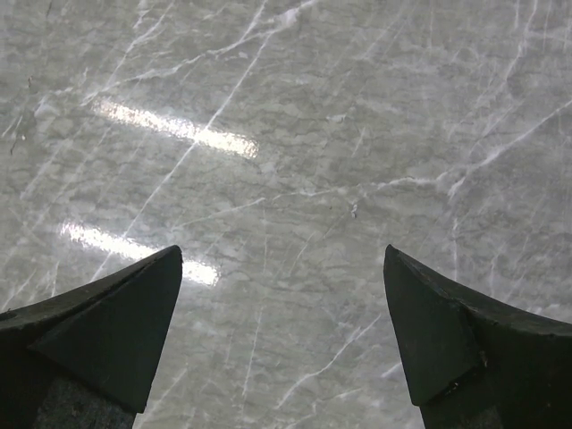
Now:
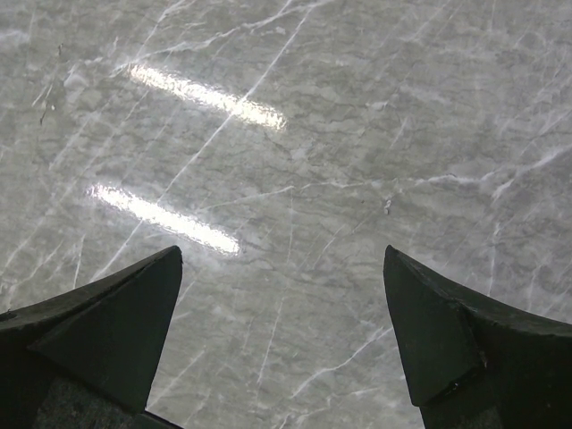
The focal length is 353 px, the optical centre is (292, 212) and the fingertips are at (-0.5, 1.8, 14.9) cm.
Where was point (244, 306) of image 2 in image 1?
[224, 319]
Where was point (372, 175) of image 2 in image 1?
[337, 182]
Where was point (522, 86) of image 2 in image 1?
[463, 94]
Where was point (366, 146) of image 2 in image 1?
[330, 155]
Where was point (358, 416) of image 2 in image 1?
[344, 420]
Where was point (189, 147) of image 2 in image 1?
[161, 167]
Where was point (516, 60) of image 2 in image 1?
[455, 72]
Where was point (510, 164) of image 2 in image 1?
[461, 163]
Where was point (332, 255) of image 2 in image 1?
[306, 261]
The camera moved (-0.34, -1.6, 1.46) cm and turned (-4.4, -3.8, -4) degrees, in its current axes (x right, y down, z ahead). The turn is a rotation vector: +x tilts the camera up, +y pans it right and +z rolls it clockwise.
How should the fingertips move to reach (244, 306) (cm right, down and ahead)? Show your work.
In image 1: (224, 319)
Lens distortion: small
With the camera's turn undone = (224, 319) rotated by (4.4, 3.8, 4) degrees = (243, 285)
Parallax in y = 285 - 306 = -21 px
Pixels from centre = 285 - 212 = 73 px
Depth = (focal length · move down - pixels from centre · move ahead) / parallax = (353 · (-1.6) - 73 · 1.46) / (-21) = (-564.8 - 106.58) / (-21) = -671.38 / (-21) = 32.0 cm
Right of the camera = (x - centre x) · depth / focal length = (244 - 292) · 32.0 / 353 = -4.4 cm
Down from the camera = (y - centre y) · depth / focal length = (306 - 212) · 32.0 / 353 = 8.5 cm
Offset = (right, down, depth) - fingertips = (-4.4, 8.5, 32.0) - (-0.5, 1.8, 14.9) = (-3.9, 6.7, 17.1) cm
Would closing now pinch that exact spot? no
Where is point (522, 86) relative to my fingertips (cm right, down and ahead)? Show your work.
In image 1: (463, 94)
Lens distortion: small, but the shift is too small to rely on once the turn is undone
Estimated depth ≈ 27.8 cm
Right of the camera ≈ 18.4 cm
Down from the camera ≈ -10.1 cm
Offset = (right, down, depth) - fingertips = (18.4, -10.1, 27.8) - (-0.5, 1.8, 14.9) = (18.9, -11.9, 12.9) cm
Would closing now pinch that exact spot? no
